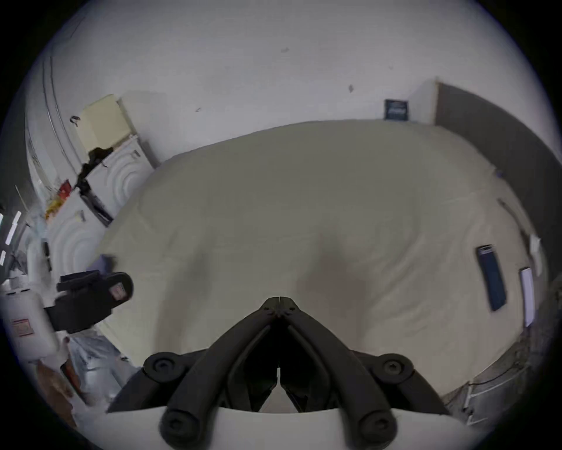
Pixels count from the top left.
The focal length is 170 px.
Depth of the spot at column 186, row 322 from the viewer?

241mm

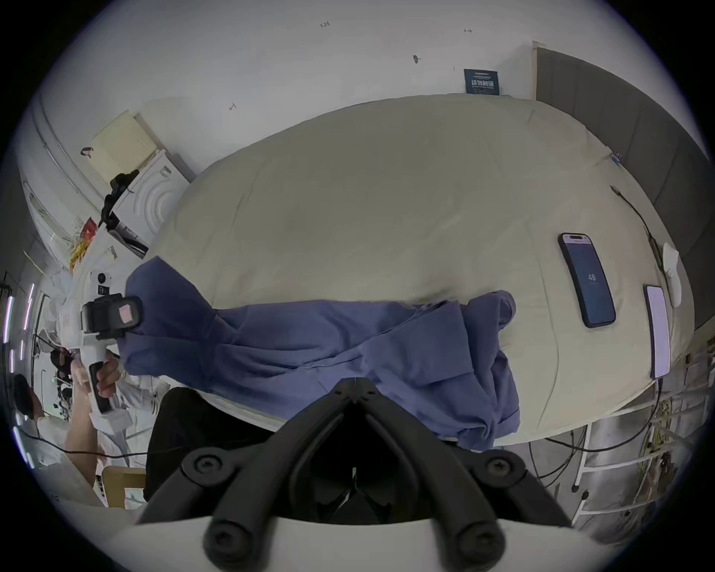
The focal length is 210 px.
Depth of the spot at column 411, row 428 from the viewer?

63mm

